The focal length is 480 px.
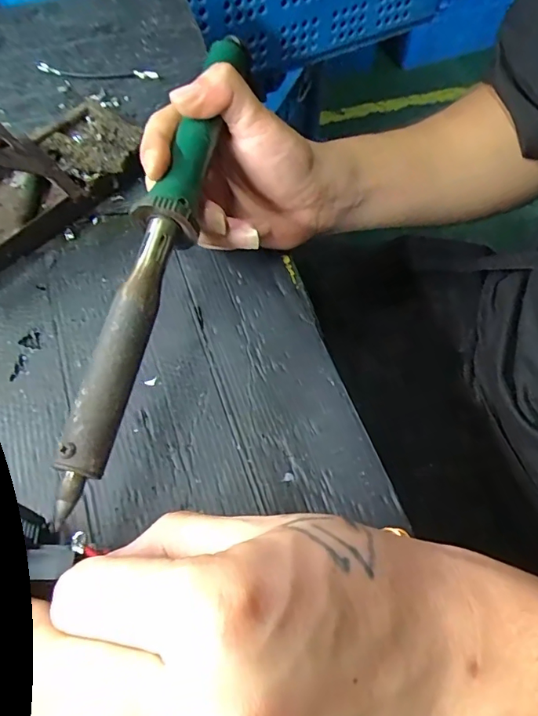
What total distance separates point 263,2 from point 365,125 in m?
1.132

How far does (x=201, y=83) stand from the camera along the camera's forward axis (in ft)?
0.778

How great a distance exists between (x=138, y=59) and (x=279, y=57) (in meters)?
0.262

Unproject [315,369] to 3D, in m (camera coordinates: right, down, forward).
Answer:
(0.027, 0.006, 0.274)

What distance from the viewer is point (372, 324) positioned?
1.496 feet

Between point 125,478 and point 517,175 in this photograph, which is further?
point 517,175

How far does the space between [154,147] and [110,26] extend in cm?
28.2

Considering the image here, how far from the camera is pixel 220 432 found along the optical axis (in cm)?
25.7

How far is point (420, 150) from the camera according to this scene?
0.327m

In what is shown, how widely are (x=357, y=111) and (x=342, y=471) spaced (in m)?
1.505

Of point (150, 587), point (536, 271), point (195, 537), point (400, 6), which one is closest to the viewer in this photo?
point (150, 587)

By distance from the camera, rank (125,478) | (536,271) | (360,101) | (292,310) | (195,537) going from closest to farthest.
1. (195,537)
2. (125,478)
3. (292,310)
4. (536,271)
5. (360,101)

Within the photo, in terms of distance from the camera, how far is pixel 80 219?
1.086 feet

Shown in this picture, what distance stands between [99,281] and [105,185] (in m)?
0.079

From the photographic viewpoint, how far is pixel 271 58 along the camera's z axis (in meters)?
0.599

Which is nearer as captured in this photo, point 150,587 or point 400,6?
point 150,587

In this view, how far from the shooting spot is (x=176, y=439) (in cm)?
25.4

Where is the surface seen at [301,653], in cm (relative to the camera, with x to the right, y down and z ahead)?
(0.8, 7.5, 12.2)

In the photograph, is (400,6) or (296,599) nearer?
(296,599)

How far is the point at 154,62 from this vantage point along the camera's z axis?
16.09 inches

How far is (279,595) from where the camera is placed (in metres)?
0.126

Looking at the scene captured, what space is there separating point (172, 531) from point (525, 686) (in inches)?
4.79

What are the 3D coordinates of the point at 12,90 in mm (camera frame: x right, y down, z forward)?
(-211, -220, 395)
